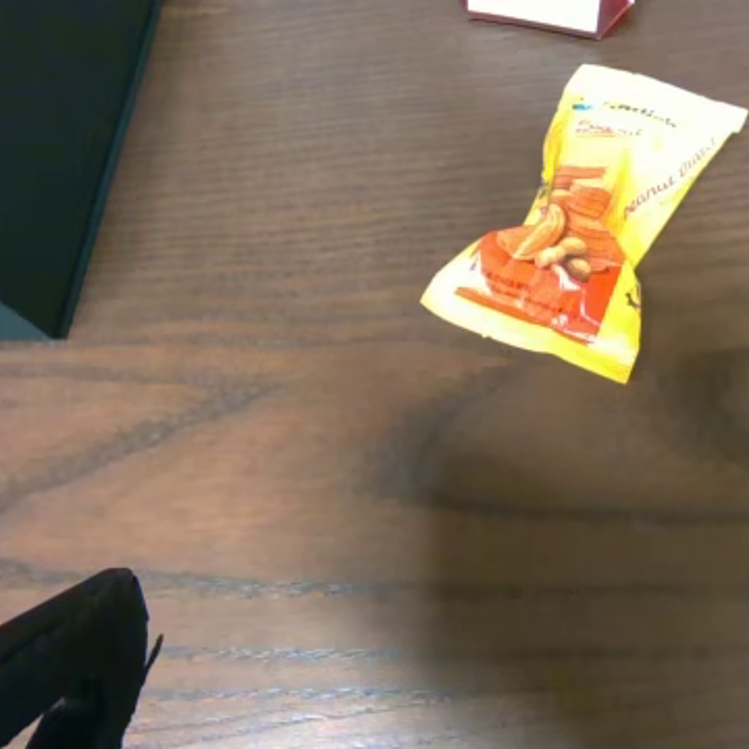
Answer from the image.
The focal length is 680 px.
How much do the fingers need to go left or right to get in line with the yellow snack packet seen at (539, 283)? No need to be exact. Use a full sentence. Compared with the fingertips, the yellow snack packet seen at (539, 283) sits off to the side by 2 centimetres to the right.
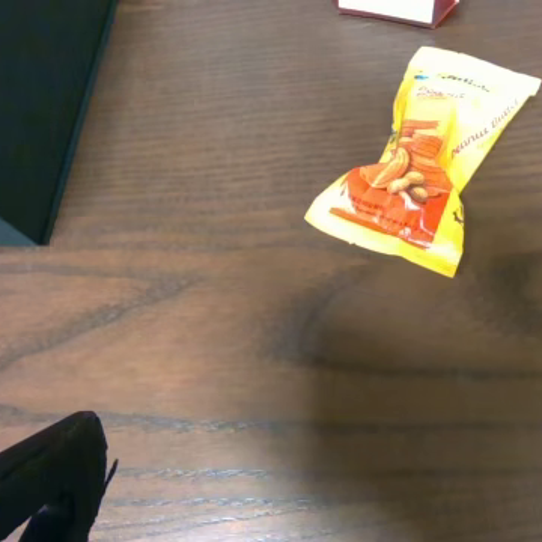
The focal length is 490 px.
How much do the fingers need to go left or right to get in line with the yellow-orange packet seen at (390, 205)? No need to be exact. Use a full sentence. Compared with the fingertips, the yellow-orange packet seen at (390, 205) sits off to the side by 2 centimetres to the right.
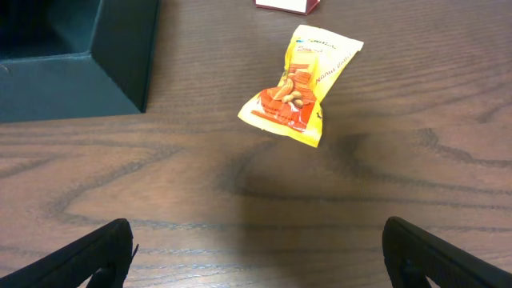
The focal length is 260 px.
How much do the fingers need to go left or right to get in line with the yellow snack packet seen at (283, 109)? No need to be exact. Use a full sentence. Compared with the fingertips, the yellow snack packet seen at (283, 109) sits off to the side by 2 centimetres to the right.
